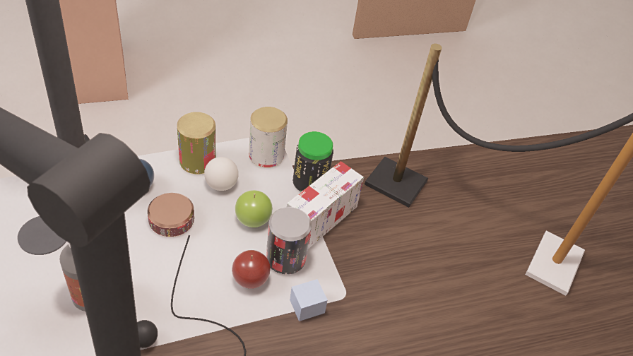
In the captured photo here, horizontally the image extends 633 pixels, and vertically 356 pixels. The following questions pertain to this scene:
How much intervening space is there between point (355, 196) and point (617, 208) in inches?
22.69

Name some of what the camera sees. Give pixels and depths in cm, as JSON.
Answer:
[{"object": "box", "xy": [329, 199], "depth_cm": 119.0}, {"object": "can", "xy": [288, 240], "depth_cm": 109.8}]

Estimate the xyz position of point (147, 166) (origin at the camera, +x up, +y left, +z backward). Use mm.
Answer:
(22, 322, -1239)

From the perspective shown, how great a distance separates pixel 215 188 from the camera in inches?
49.76

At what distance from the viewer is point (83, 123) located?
7.491 feet

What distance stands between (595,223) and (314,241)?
595 millimetres

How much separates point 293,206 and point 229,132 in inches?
47.73

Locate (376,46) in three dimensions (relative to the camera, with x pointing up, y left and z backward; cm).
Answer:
(55.9, -25.5, -277.4)

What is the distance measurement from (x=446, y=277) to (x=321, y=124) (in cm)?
127.9

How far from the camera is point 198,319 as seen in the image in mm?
1095

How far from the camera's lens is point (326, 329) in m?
1.112

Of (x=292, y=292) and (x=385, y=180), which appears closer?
(x=292, y=292)

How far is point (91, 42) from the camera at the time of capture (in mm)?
2168

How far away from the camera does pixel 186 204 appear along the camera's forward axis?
121.7 centimetres

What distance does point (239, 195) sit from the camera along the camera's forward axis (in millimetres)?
1291

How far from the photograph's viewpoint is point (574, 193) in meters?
1.396

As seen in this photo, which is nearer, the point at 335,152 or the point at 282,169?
the point at 282,169
